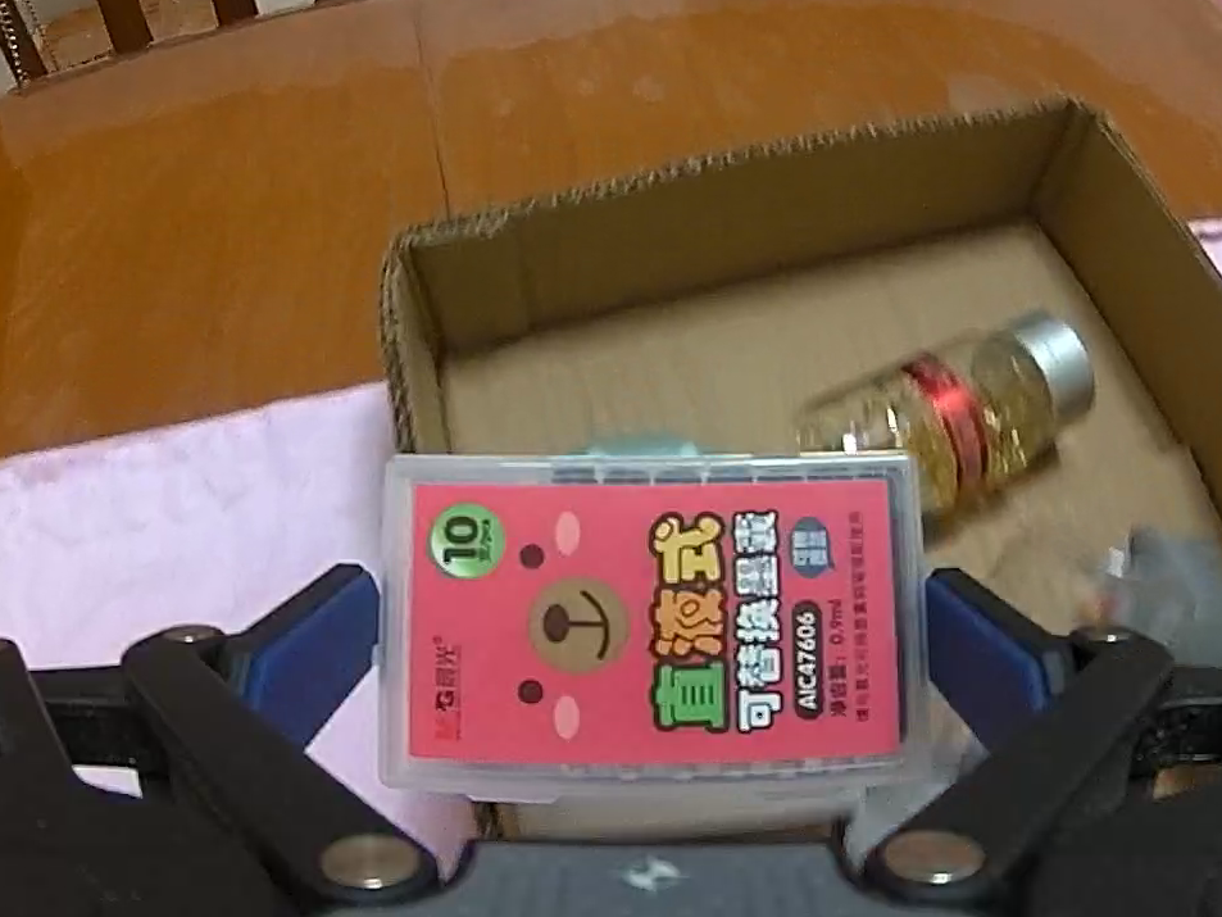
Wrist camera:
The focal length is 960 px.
> Would you say the red packet at <586, 622> or the brown cardboard box at <694, 298> is farther from the camera? Tell me briefly.
Probably the brown cardboard box.
> To grasp the red packet at <586, 622>, what opening width is needed? Tell me briefly.
My estimate is 0.049 m.
